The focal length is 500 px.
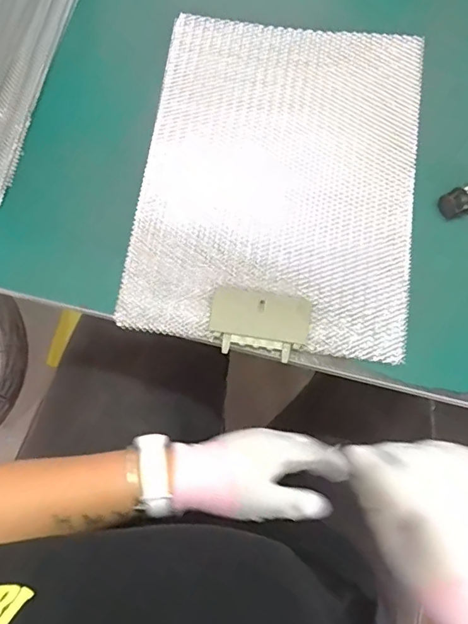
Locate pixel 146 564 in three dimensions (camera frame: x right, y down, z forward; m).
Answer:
(-0.051, 0.147, 0.289)

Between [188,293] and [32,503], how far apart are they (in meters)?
0.208

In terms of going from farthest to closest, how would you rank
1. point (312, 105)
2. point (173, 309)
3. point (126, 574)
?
point (312, 105) > point (173, 309) > point (126, 574)

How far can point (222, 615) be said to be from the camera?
10.55 inches

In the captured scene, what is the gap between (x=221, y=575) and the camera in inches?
11.55

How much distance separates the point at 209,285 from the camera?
1.454 ft

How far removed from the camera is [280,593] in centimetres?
30.5

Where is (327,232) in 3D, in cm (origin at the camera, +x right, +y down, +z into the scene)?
(8.5, -7.3, 45.3)

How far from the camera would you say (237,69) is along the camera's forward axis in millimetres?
497

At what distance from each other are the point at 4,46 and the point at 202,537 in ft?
1.433

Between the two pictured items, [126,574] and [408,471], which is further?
[408,471]

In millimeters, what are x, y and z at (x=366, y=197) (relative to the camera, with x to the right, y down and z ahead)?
(123, -106, 461)

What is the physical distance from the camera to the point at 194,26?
50.5cm

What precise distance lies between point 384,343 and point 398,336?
13mm

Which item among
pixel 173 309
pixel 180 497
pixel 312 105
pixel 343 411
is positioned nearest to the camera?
pixel 180 497

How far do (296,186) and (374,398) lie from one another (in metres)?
0.356

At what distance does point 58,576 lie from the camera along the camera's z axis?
10.54 inches

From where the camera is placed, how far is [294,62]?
0.498 m

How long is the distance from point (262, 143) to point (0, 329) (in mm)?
711

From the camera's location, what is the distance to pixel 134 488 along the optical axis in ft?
1.303

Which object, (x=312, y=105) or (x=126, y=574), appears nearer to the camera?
(x=126, y=574)

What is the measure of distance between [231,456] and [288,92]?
35.2 centimetres

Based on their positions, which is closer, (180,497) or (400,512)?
(400,512)
